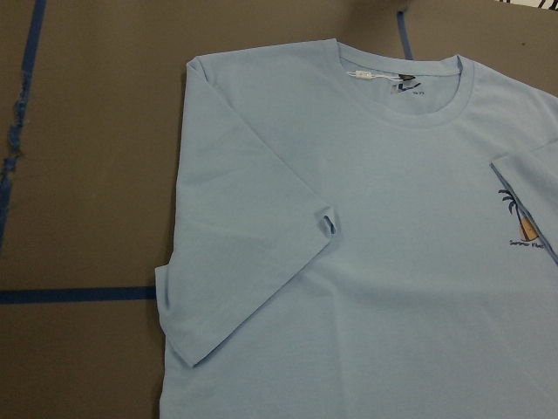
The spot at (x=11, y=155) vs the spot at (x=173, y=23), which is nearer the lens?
The spot at (x=11, y=155)
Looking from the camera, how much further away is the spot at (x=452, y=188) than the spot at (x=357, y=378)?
Around 0.099 meters
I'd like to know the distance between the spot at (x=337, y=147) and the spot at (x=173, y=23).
Around 0.215 meters
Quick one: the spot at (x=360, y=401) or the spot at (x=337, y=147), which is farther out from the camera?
The spot at (x=337, y=147)
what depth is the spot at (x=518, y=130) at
Around 0.473 meters
